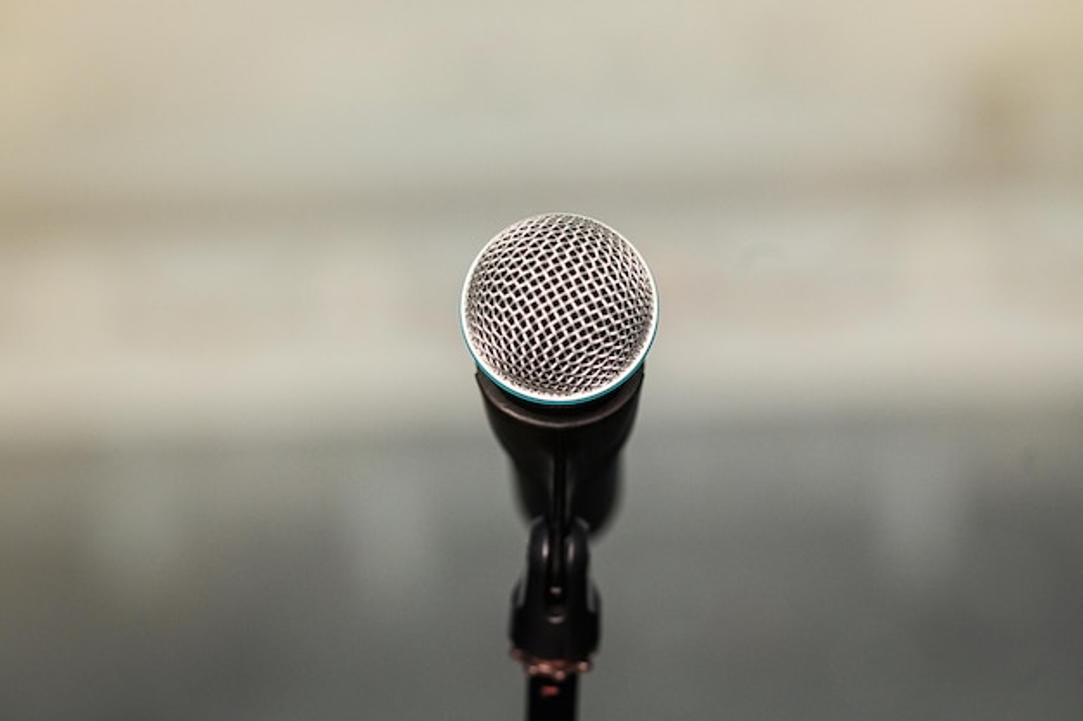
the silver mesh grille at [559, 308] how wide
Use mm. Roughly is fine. approx. 51 mm
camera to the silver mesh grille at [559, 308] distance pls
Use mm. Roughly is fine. approx. 421 mm
